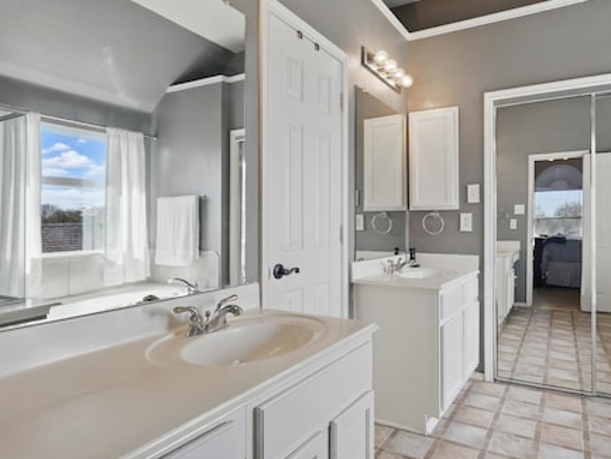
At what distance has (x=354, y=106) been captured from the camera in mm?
2469

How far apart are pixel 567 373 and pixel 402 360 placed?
1.40 m

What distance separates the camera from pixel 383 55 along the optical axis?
265 centimetres

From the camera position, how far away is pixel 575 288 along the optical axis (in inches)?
108

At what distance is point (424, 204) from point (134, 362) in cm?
245

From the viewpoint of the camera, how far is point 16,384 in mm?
981

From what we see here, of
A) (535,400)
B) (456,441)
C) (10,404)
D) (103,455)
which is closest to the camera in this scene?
(103,455)

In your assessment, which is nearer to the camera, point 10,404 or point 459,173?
point 10,404

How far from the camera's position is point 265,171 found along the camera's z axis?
178 centimetres

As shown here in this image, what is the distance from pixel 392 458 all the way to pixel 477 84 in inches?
100

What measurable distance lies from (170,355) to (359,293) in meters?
1.47

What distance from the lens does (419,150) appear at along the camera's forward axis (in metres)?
3.11

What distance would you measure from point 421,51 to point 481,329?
7.26ft

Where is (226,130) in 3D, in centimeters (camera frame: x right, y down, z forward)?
(-30, -38, 162)

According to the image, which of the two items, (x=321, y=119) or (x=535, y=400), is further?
(x=535, y=400)

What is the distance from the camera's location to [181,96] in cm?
149

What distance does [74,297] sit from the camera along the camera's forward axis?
1.19 metres

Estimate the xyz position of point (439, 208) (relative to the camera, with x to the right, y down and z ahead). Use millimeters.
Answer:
(1036, -163, 3001)

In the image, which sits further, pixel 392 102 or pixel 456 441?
pixel 392 102

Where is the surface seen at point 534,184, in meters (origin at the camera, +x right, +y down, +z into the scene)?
(1.68, -0.33, 2.79)

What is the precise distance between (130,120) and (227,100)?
41cm

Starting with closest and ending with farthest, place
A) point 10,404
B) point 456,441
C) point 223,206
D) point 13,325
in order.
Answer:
point 10,404, point 13,325, point 223,206, point 456,441

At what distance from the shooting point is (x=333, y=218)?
2.25 meters
